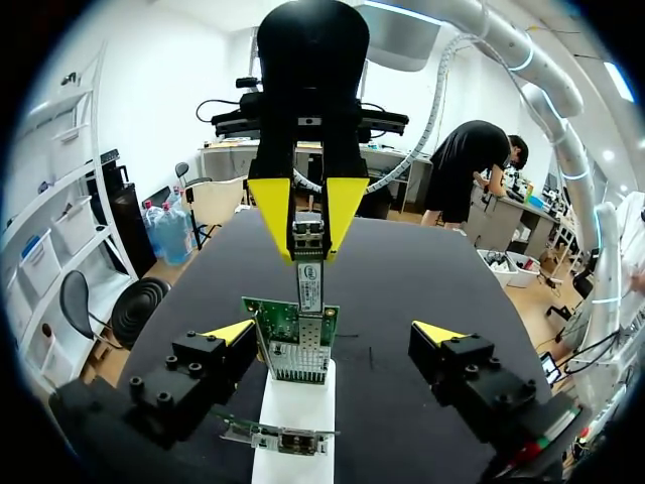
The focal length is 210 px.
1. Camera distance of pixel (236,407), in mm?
169
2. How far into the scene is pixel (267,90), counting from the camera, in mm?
108
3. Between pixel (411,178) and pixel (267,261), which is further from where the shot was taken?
pixel (411,178)
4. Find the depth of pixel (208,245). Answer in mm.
418
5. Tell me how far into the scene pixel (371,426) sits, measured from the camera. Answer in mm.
169
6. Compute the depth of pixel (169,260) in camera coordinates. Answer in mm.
1391
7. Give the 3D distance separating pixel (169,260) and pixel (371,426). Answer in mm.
1862
